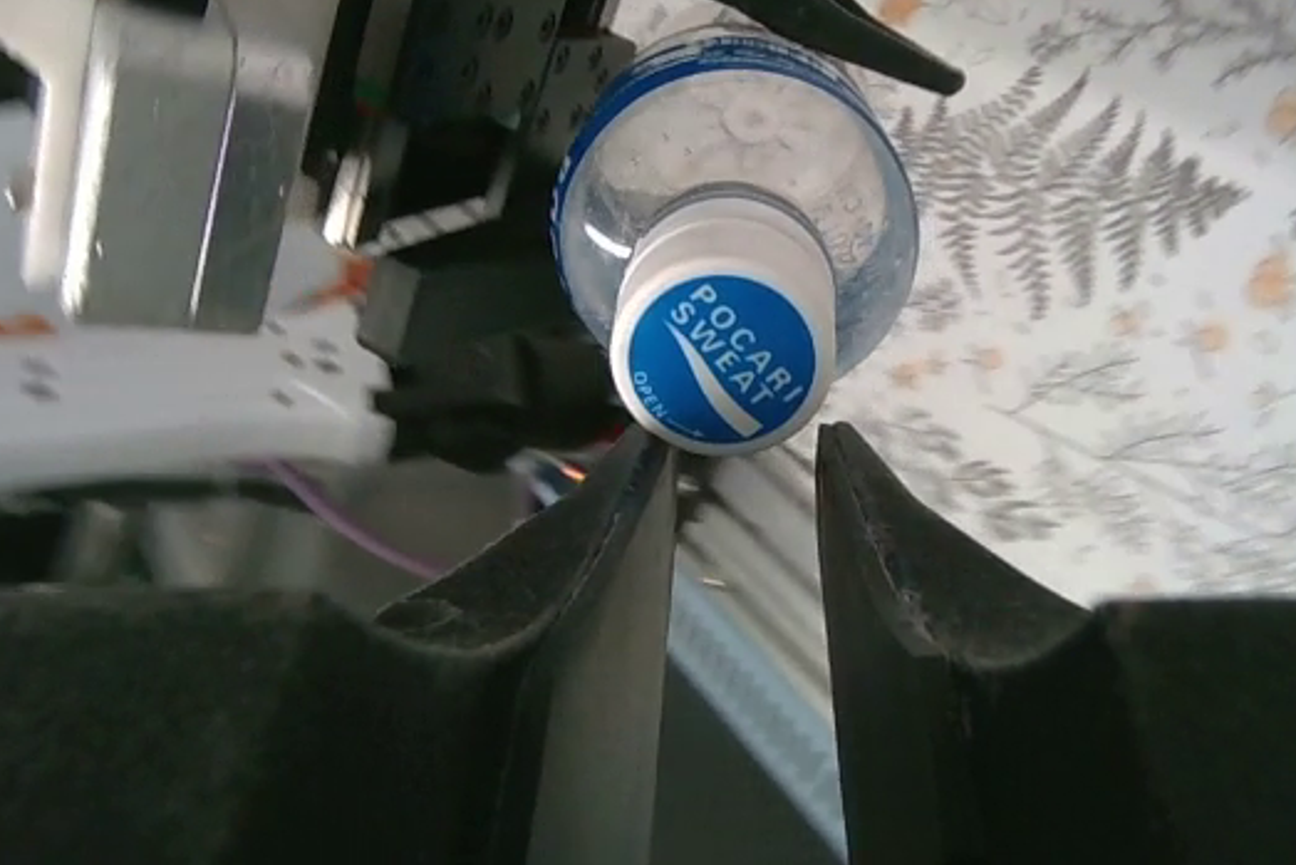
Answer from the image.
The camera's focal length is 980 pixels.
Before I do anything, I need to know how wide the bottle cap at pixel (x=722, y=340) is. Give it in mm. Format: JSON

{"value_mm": 28}

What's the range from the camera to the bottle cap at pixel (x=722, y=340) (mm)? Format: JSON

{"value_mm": 125}

